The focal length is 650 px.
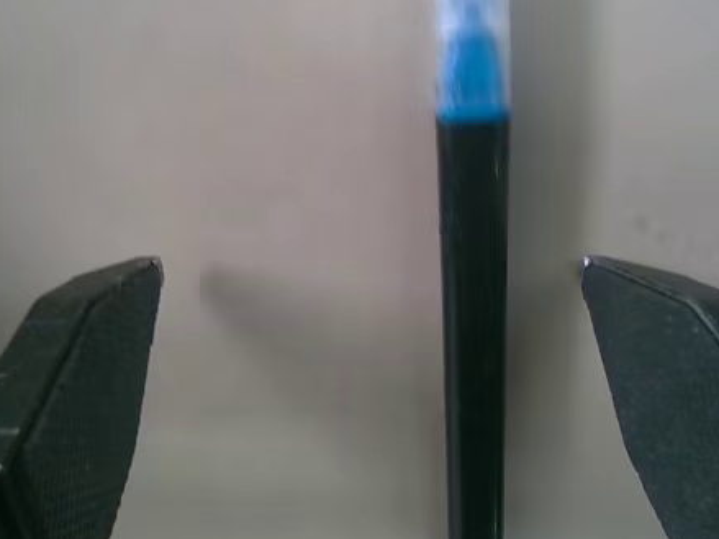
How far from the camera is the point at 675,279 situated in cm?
9.0

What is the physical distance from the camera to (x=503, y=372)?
0.343 feet

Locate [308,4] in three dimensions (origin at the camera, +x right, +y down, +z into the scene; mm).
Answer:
(-7, -39, 93)

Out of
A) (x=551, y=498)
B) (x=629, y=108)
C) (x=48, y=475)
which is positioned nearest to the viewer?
(x=48, y=475)

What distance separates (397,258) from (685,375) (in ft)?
0.144

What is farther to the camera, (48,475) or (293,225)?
(293,225)

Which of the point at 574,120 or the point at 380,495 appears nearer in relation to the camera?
the point at 574,120

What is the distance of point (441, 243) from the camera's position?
0.100 meters

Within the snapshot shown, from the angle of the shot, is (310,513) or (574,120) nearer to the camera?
(574,120)

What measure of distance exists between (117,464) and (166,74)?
5.8cm

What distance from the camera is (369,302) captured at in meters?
0.108

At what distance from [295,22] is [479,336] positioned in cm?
5.5

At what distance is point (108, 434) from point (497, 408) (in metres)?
0.060

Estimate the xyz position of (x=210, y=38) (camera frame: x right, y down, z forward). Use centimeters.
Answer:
(-2.3, -3.5, 9.6)

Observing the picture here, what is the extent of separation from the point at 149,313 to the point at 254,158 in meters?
0.029

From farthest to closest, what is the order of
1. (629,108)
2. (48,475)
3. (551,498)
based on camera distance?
(551,498)
(629,108)
(48,475)

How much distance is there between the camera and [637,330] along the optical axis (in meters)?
0.089

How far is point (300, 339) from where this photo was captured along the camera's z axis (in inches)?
4.40

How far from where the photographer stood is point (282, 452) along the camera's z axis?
0.120 m

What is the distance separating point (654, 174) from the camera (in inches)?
3.95

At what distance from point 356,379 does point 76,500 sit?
55mm

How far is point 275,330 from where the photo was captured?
0.111m

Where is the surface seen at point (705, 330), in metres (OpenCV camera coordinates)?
(0.038, 0.007, 0.075)
